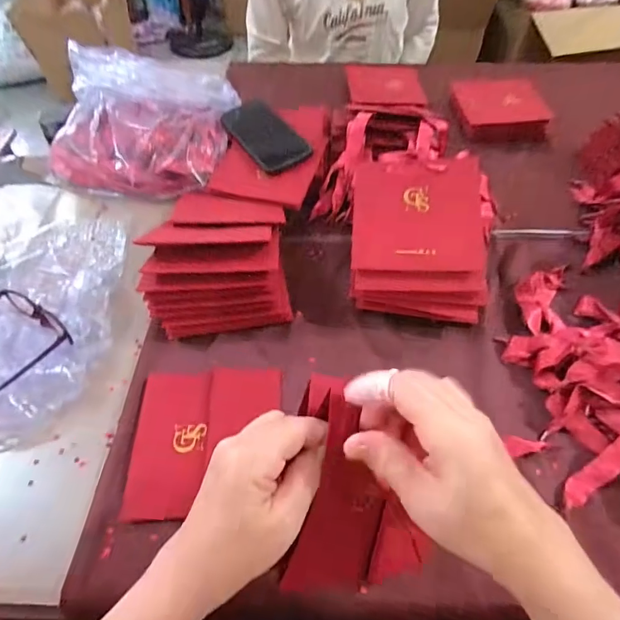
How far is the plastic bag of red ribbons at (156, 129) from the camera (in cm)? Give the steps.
Opposite edges: (65, 120), (227, 145)
Actual span: about 25.5 cm
Apparent span = sqrt((227 - 65)^2 + (145 - 120)^2) = 164 px
Focal length: about 420 px
Depth = focal length * actual span / apparent span = 420 * 25.5 / 164 = 65.3 cm
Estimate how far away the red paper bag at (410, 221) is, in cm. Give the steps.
Opposite edges: (352, 222), (482, 222)
Actual span: about 14.8 cm
Apparent span = 482 - 352 = 130 px
Depth = focal length * actual span / apparent span = 420 * 14.8 / 130 = 47.8 cm
